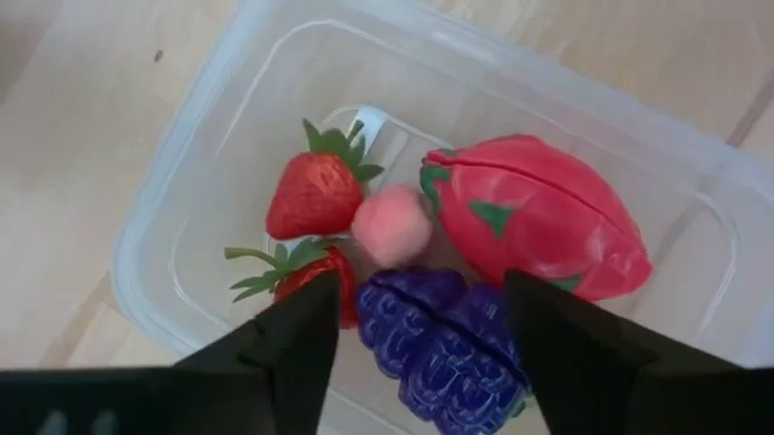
how to center the jaws on the strawberry @ column 318, row 193? left or right, up or down, how much I'd say 3 centimetres left and 2 centimetres up.
Please say distance from gripper finger tip until the fruit @ column 533, row 215. The gap is 4 centimetres.
how much to move the arm left or right and up or down so it lines up with the pink wrinkled toy ball @ column 391, row 224 About 1 centimetre left and 1 centimetre up.
